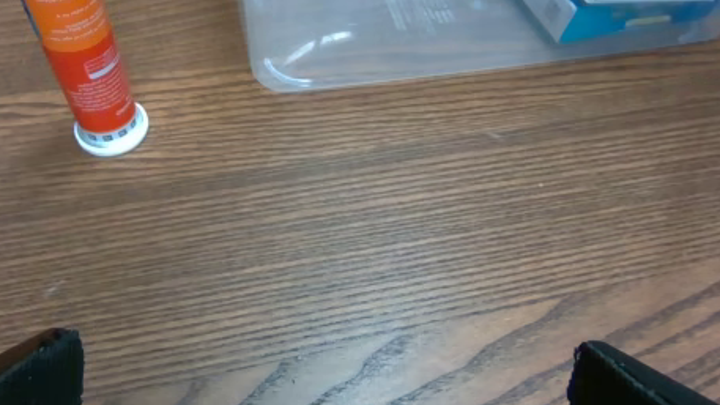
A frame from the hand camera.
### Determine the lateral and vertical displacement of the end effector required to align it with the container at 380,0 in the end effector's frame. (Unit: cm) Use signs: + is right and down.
[+2.5, -4.3]

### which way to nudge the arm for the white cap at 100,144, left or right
left

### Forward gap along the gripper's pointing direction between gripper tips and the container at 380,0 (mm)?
170

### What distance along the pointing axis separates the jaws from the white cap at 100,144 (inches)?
5.8

